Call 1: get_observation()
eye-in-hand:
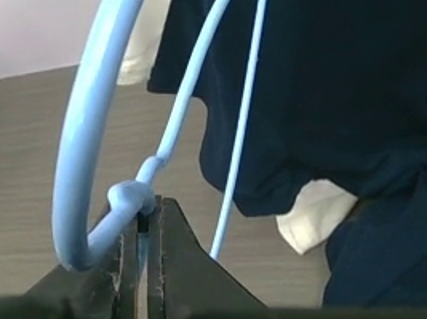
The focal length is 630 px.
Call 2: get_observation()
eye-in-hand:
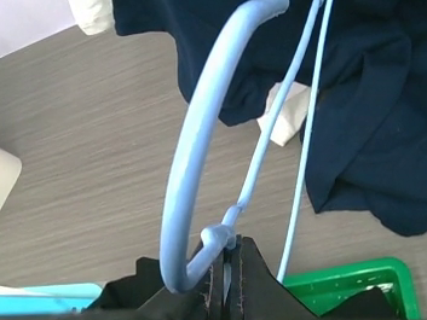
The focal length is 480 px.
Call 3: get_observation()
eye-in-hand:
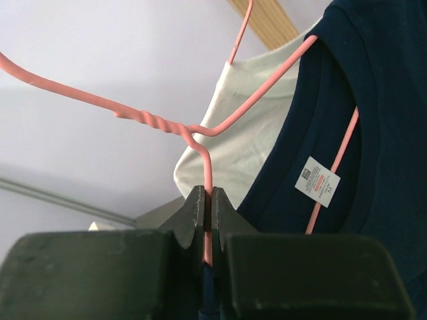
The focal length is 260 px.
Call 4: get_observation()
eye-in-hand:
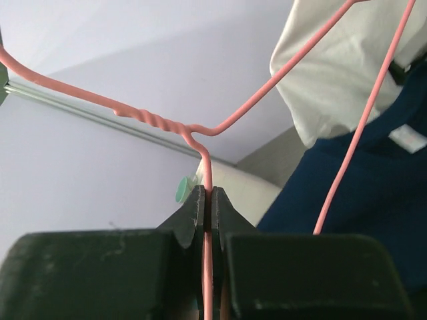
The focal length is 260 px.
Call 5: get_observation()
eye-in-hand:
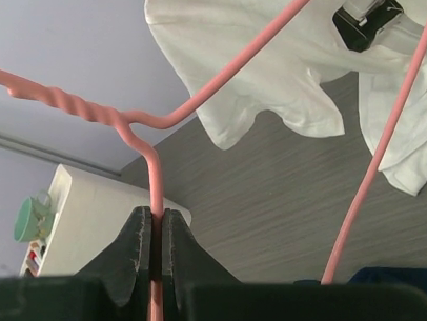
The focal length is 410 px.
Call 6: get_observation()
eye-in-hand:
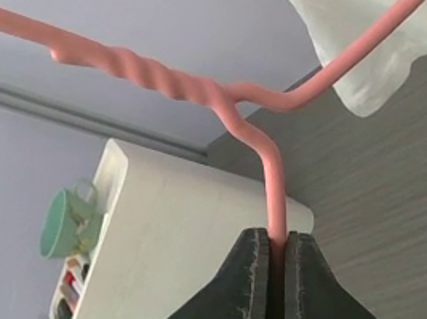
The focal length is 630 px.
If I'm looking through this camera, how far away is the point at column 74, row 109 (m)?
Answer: 1.091
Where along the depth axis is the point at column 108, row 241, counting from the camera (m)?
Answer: 0.740
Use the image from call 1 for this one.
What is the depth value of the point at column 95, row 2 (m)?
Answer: 0.848
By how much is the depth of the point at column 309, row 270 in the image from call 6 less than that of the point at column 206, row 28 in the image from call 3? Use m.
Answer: 0.368
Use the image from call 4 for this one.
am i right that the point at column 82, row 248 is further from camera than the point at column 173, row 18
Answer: No.
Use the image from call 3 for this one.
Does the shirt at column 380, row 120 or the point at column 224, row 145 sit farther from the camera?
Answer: point at column 224, row 145
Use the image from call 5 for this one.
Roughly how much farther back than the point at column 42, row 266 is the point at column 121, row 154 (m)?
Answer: 0.409
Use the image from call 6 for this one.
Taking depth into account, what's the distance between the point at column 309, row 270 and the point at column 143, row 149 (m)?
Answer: 0.740
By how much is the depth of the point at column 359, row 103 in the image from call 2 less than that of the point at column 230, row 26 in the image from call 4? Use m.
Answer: 0.214
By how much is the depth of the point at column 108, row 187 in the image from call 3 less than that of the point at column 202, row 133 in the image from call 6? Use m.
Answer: 0.253
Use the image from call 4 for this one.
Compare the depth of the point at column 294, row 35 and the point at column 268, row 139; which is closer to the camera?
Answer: point at column 294, row 35
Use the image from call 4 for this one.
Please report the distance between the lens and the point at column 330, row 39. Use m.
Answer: 0.368
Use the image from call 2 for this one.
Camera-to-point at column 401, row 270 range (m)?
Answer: 0.414
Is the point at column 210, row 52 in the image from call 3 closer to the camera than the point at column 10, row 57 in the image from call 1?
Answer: Yes.
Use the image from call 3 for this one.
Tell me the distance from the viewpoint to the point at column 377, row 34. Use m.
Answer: 0.180
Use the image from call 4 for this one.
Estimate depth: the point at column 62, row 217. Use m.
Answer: 0.832
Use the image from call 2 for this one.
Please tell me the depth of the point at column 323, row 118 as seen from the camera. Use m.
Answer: 0.455
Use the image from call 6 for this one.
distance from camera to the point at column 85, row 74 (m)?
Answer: 1.006
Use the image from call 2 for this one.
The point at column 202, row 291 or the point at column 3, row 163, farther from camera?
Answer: point at column 3, row 163
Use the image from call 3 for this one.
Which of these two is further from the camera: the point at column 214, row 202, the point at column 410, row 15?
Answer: point at column 410, row 15
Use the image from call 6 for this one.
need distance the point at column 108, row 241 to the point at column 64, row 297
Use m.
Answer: 0.197
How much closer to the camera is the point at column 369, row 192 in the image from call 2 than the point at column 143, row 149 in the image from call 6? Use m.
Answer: 0.361
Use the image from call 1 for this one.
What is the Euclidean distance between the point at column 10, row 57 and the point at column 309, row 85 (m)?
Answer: 0.663
